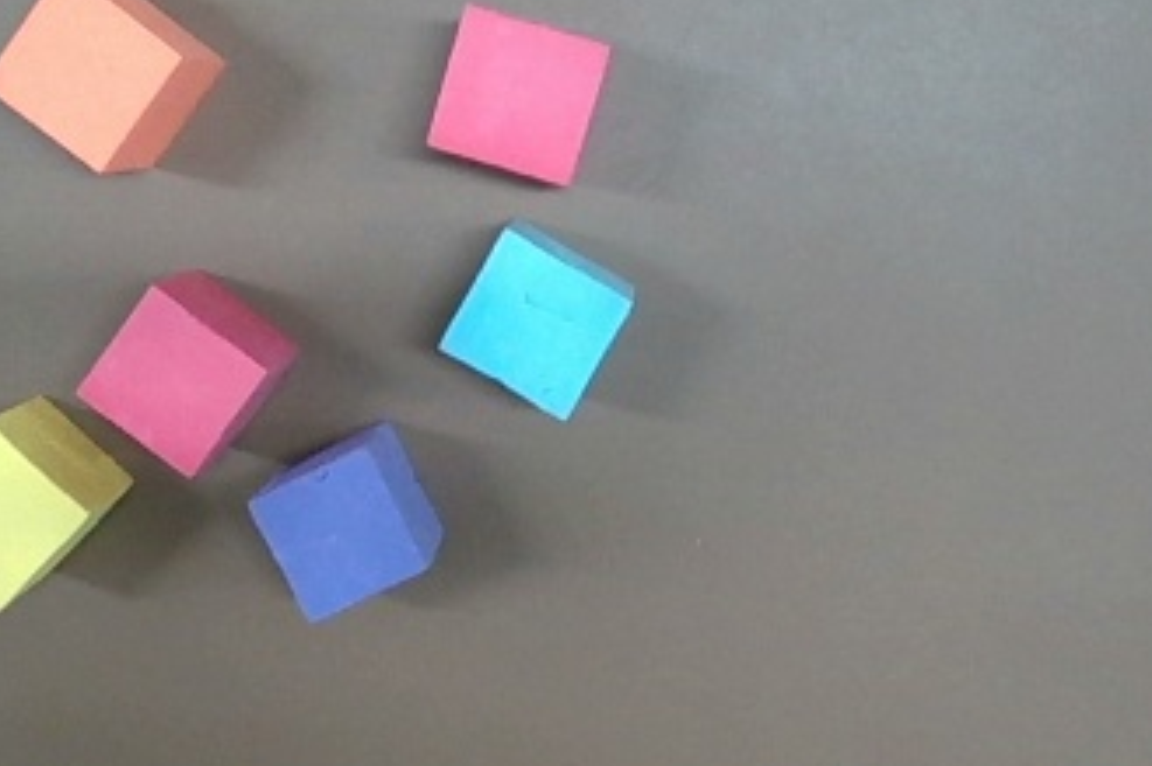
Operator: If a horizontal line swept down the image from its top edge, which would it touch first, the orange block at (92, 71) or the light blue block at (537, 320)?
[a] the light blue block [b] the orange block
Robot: b
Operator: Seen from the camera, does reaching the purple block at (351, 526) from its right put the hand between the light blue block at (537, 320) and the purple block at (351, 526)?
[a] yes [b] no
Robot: a
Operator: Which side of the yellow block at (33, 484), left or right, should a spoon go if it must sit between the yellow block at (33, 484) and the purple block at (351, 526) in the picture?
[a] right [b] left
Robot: a
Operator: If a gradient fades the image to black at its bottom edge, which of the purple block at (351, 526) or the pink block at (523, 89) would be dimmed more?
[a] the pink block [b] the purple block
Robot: b
